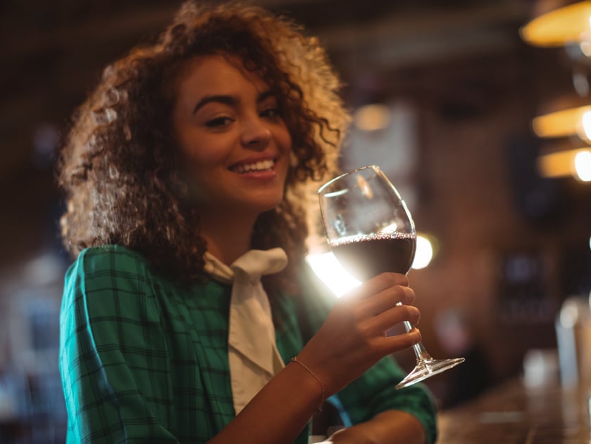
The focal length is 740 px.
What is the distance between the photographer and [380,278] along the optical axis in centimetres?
100

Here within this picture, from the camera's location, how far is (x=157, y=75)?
4.80ft

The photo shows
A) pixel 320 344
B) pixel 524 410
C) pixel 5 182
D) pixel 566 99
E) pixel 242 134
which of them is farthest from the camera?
pixel 5 182

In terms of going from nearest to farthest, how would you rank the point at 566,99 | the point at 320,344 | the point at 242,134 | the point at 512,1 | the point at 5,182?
the point at 320,344 < the point at 242,134 < the point at 566,99 < the point at 512,1 < the point at 5,182

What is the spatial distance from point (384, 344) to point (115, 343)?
40 cm

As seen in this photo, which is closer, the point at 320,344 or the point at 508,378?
the point at 320,344

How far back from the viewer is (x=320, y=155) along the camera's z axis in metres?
1.64

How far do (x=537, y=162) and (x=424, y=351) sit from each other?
7341 millimetres

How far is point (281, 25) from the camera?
5.57ft

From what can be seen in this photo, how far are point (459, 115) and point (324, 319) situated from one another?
284 inches

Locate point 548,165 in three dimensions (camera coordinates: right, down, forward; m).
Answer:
(1.53, -0.34, 4.47)

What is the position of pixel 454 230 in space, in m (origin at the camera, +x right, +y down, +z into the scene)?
(1.89, 0.10, 8.81)

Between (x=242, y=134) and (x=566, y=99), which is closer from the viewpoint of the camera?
(x=242, y=134)

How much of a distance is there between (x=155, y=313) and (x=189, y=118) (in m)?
0.40

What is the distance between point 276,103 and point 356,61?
25.1 feet

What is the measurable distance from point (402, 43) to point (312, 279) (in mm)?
7637

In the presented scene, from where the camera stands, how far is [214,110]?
1363 mm

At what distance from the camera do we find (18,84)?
965cm

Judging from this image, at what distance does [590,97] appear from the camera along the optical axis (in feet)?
8.82

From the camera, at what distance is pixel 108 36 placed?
824 centimetres

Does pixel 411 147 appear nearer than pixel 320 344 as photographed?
No

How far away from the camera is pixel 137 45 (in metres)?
1.64

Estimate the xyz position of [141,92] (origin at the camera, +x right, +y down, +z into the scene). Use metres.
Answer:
(-0.30, -0.25, 1.45)
